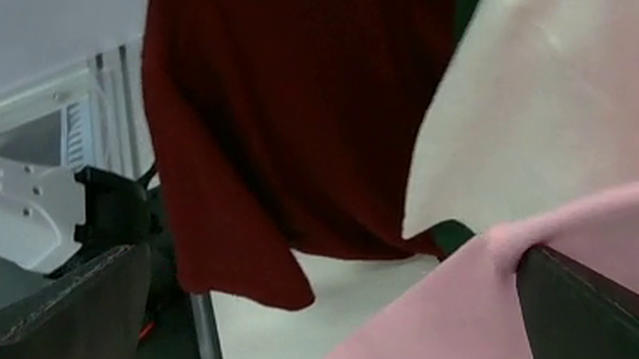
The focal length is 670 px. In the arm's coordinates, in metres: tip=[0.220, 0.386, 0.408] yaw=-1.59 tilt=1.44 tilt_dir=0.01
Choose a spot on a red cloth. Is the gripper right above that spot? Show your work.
Red cloth: pixel (298, 45)
Going straight down, the gripper lands at: (377, 343)
Error right in the image ≈ -0.042 m
Error up in the image ≈ 0.170 m
Image right, in the arm's axes = (cos(yaw), sin(yaw)) = (cos(-1.59), sin(-1.59)) = (-0.019, -1.000)
Image up, in the arm's axes = (-sin(yaw), cos(yaw)) = (1.000, -0.019)
Move = error right × image right + error up × image up = -0.042 × (-0.019, -1.000) + 0.170 × (1.000, -0.019) = (0.171, 0.039) m
New position = tip + move = (0.220, 0.386) + (0.171, 0.039) = (0.391, 0.425) m
Distance to move = √(0.171² + 0.039²) = 0.175 m
Lined up (within 0.02 m)? 0.175 ≥ 0.02, so no
